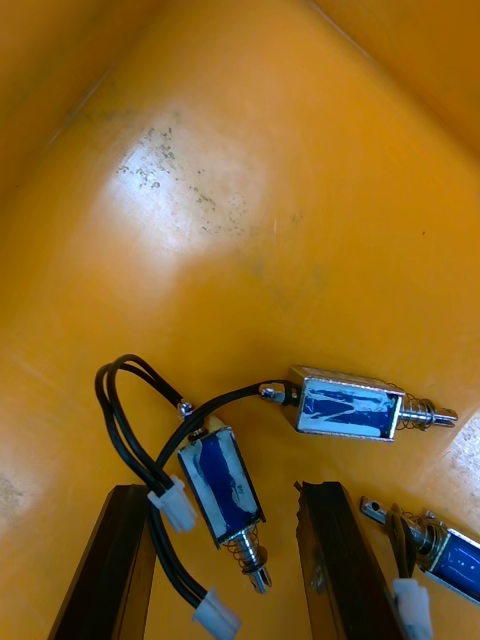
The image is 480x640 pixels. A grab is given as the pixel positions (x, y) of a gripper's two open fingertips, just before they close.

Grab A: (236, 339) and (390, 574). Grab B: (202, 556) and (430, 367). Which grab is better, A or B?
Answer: B

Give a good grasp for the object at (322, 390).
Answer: [[280, 604], [307, 341]]

